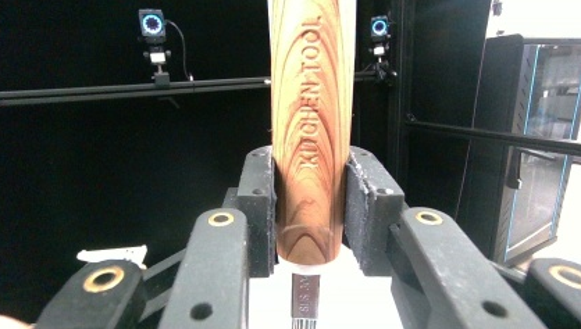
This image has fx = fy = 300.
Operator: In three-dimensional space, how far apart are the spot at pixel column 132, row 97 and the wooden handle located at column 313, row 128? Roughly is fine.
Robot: Around 94 centimeters.
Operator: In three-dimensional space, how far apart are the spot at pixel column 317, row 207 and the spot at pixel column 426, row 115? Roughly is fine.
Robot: Around 124 centimeters.
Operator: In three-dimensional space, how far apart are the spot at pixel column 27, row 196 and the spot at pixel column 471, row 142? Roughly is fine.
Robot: Around 146 centimeters.
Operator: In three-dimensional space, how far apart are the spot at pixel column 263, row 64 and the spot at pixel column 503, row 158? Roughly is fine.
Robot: Around 93 centimeters.
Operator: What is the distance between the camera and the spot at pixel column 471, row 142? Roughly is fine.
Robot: Around 114 centimeters.
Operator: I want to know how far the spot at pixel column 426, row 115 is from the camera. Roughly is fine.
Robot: Around 120 centimeters.
